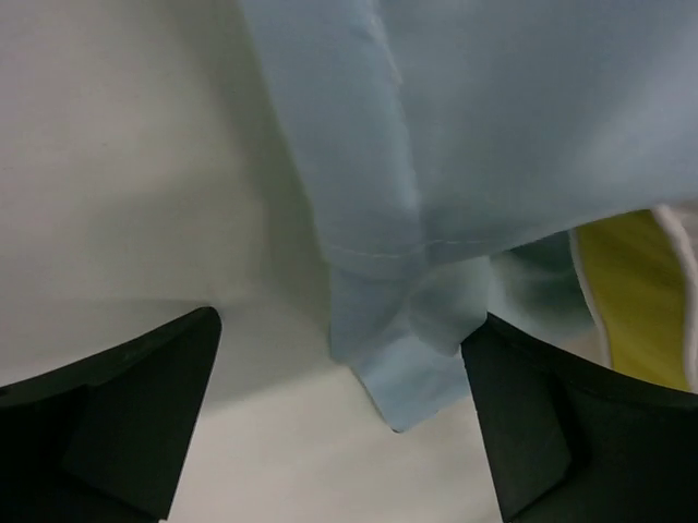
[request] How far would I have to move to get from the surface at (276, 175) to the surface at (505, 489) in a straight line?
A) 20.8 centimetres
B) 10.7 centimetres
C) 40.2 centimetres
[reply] B)
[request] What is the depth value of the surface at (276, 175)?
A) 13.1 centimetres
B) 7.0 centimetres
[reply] A)
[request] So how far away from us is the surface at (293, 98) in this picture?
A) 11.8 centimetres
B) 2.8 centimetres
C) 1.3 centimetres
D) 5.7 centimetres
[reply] A)
